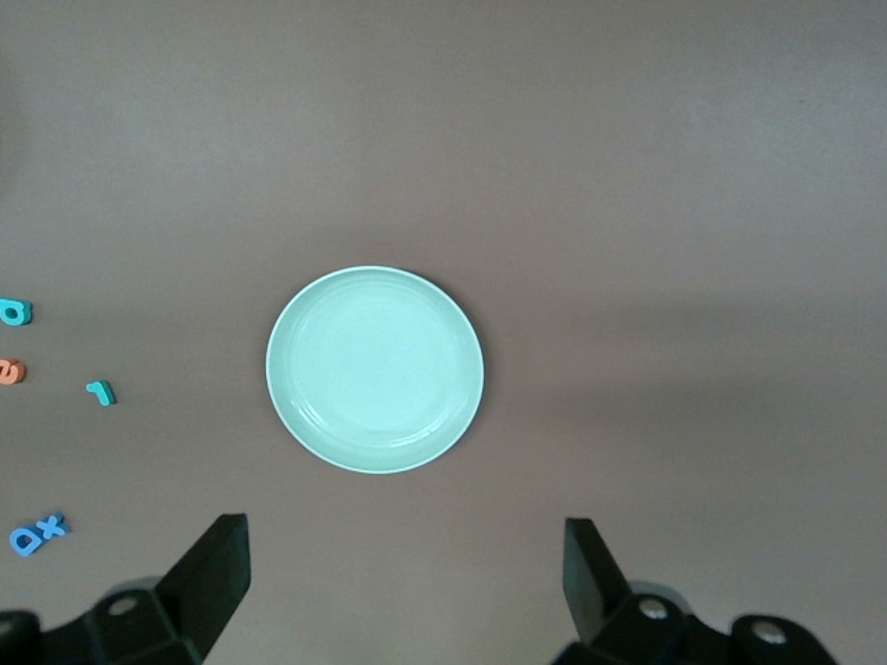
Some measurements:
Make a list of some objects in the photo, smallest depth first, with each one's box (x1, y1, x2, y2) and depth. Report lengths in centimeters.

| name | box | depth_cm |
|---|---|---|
| blue letter | [0, 298, 32, 327] | 50.8 |
| turquoise plate | [266, 266, 484, 474] | 50.8 |
| orange letter | [0, 359, 26, 385] | 51.3 |
| blue letter | [86, 380, 116, 406] | 51.7 |
| blue letter | [36, 513, 69, 542] | 55.8 |
| blue letter | [10, 526, 43, 557] | 56.3 |

